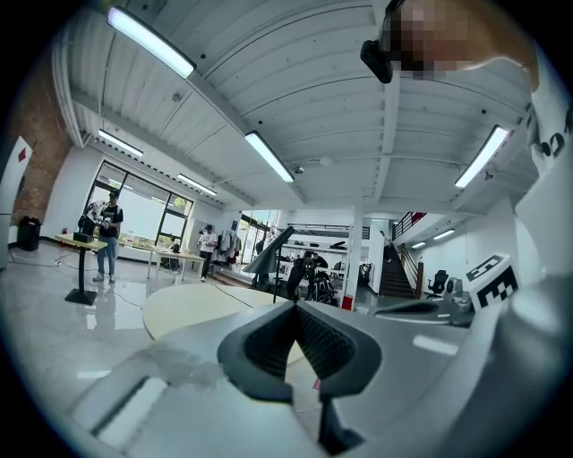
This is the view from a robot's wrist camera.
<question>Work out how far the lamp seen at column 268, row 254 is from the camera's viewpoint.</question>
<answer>about 0.5 metres</answer>
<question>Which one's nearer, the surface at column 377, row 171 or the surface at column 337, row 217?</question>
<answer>the surface at column 377, row 171</answer>
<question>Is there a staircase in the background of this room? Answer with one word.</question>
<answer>Yes</answer>
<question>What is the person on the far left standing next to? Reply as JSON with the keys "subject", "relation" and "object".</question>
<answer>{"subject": "person on the far left", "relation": "next to", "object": "small table with a black base"}</answer>
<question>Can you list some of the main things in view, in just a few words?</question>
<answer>Gripper jaws, round table, people, clothes, windows, stairs, ceiling lights</answer>
